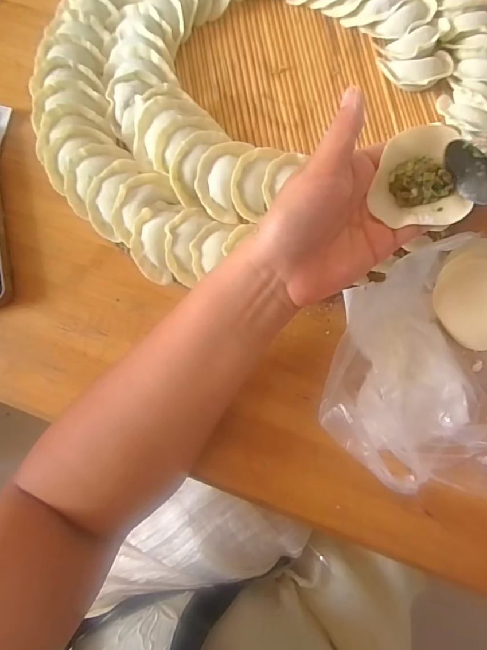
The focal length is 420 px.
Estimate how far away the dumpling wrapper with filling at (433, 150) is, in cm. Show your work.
Edges: (367, 204), (473, 204)
Real size ≈ 6.5 cm
Apparent size = 473 - 367 = 106 px
Depth = focal length · real size / apparent size = 420 · 6.5 / 106 = 25.8 cm
